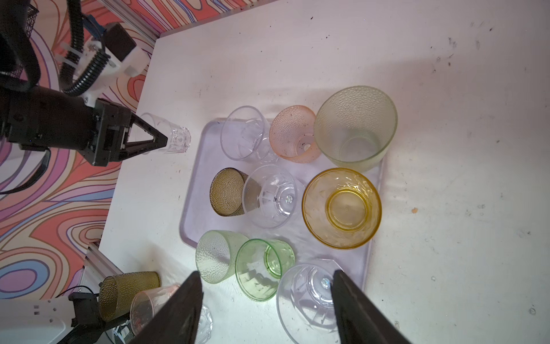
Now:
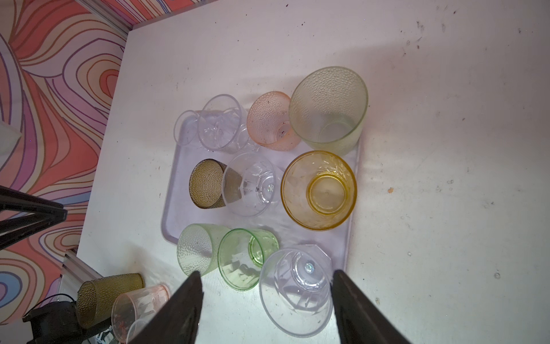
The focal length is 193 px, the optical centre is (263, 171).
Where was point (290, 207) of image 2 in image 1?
[310, 222]
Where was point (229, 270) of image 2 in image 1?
[246, 279]
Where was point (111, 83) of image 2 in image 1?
[138, 88]
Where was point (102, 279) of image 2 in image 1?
[123, 275]
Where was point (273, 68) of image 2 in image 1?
[295, 80]
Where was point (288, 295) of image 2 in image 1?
[303, 309]
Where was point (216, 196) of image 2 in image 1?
[236, 204]
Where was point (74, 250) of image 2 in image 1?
[96, 244]
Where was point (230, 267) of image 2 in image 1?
[247, 275]
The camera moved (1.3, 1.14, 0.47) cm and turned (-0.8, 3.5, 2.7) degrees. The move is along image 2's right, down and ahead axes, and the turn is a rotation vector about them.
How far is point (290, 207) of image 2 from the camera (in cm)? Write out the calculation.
Match in image 1: (310, 222)
Lens distortion: small
Corrected for the turn = (310, 222) rotated by (0.8, -3.5, -2.7) degrees = (300, 217)
Shift in x = 300 - 290 = 10 px
Pixels from centre = 300 - 263 = 37 px
Depth = (focal length * move right - pixels from centre * move ahead) / shift = (193 * 1.3 - 37 * 0.47) / 10 = (250.9 - 17.39) / 10 = 233.51 / 10 = 23.4 cm
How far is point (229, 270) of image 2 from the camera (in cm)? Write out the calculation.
Match in image 1: (246, 279)
Lens distortion: small, but non-square pixels can throw off triangulation
Depth ≈ 27.6 cm
